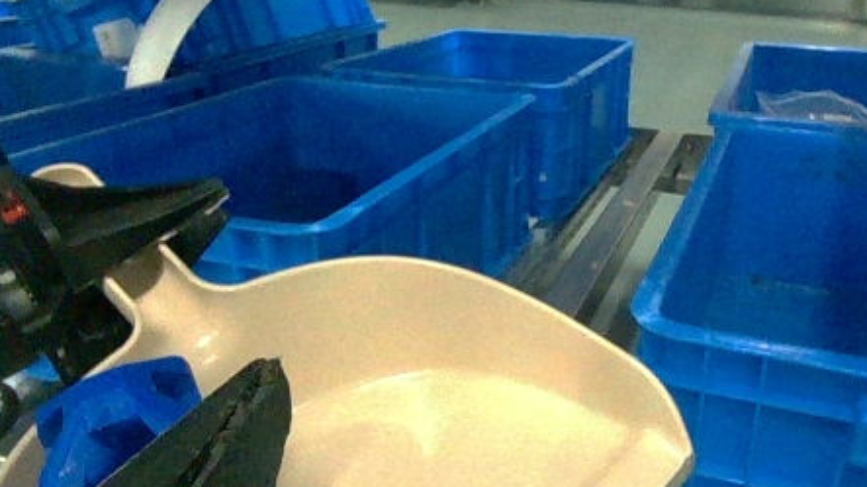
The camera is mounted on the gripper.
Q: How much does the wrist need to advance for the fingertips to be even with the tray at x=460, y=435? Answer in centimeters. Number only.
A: 15.4
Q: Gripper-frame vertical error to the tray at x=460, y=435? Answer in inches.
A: 6.6 down
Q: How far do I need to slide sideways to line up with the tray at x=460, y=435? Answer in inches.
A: 1.6 to the left
